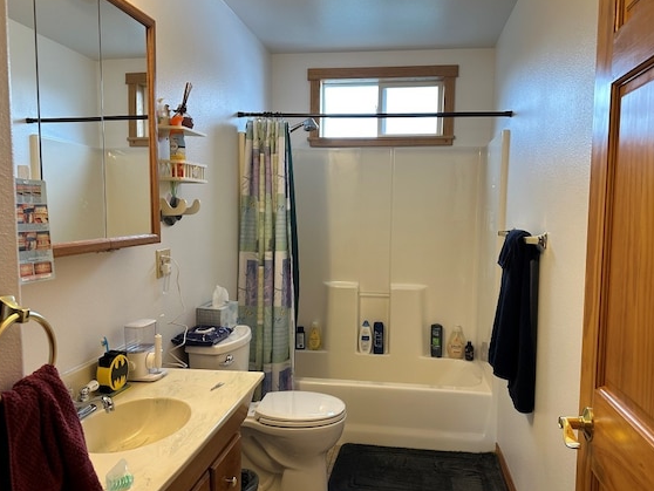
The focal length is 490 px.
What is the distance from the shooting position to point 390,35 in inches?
125

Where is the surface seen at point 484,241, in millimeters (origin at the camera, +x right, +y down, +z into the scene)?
(1047, -23, 3219)

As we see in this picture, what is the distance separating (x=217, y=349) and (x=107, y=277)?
619mm

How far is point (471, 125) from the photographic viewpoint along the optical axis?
11.3 ft

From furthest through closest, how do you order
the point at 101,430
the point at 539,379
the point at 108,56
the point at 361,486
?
the point at 361,486, the point at 539,379, the point at 108,56, the point at 101,430

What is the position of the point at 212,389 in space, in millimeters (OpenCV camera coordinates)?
(-371, 470, 1591)

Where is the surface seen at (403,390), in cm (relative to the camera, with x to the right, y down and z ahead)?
(46, 88, 292)

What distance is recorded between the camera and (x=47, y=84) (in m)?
1.40

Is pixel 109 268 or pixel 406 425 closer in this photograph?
pixel 109 268

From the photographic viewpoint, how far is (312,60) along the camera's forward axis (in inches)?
141

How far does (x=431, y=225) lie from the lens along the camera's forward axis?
3.44 meters

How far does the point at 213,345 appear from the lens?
2131mm

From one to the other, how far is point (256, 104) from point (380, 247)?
1.30 m

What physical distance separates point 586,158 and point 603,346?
2.49 feet

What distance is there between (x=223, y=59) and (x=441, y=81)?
1.60m

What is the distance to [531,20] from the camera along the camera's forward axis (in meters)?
2.30

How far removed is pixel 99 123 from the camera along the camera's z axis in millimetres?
1619

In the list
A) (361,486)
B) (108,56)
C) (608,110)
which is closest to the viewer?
(608,110)

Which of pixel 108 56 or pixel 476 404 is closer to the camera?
pixel 108 56

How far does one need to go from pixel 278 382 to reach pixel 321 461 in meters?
0.63

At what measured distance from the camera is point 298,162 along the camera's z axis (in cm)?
356

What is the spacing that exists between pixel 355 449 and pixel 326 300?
1.07 metres

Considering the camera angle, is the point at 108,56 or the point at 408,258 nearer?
the point at 108,56
